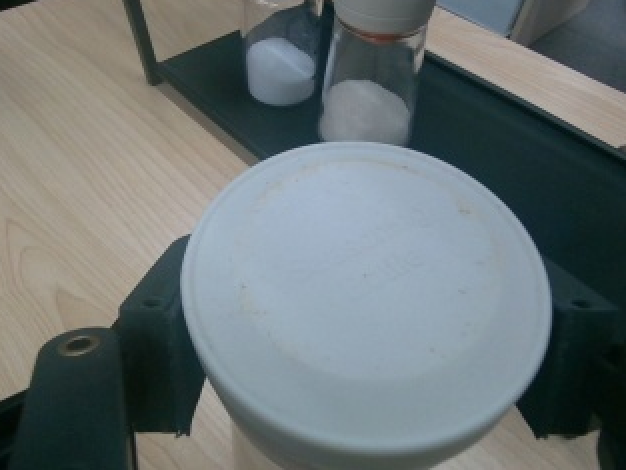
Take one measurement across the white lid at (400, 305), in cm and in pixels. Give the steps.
Actual span ~ 6.2 cm
Opposite edges: (185, 305), (551, 305)
Span in the image = 551 - 185 = 366 px
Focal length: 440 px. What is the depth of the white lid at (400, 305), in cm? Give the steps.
Distance = focal length * actual span / span in the image = 440 * 6.2 / 366 = 7.5 cm
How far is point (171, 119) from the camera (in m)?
0.428
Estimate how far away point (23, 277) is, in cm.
31.8
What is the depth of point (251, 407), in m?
0.064
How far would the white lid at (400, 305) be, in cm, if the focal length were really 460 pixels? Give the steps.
Distance = focal length * actual span / span in the image = 460 * 6.2 / 366 = 7.8 cm
